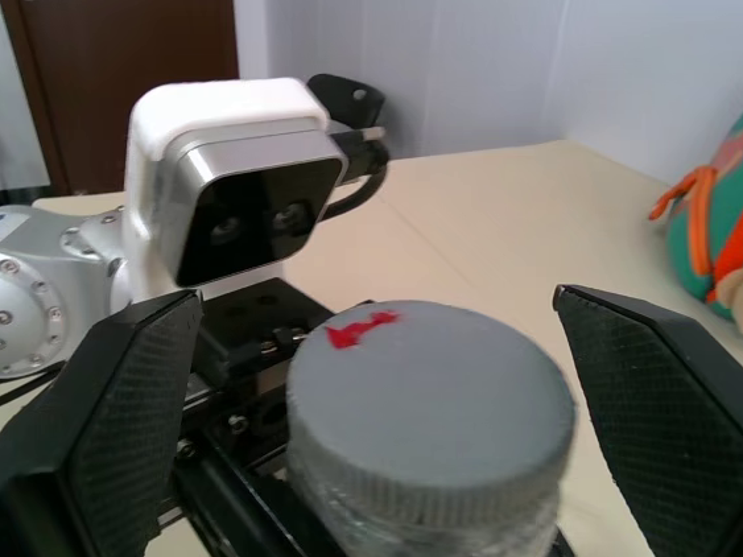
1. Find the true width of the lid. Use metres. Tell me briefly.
Just about 0.046 metres.
